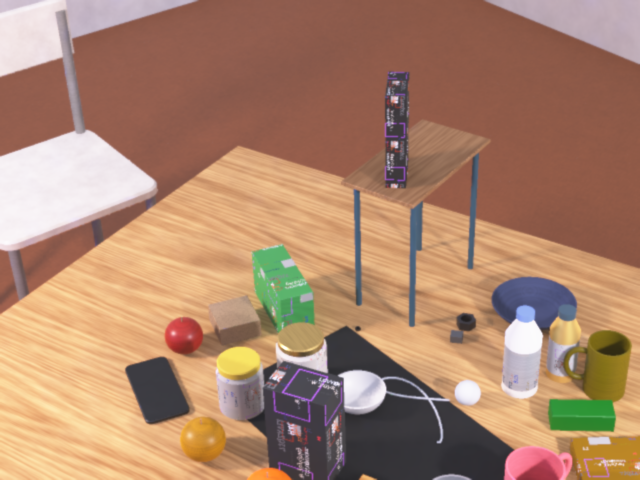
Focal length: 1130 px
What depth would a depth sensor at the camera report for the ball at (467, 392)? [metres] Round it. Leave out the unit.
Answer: 1.9
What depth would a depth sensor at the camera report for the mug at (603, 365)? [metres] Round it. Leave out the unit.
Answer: 1.9
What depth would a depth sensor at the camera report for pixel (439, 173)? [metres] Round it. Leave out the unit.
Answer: 2.0
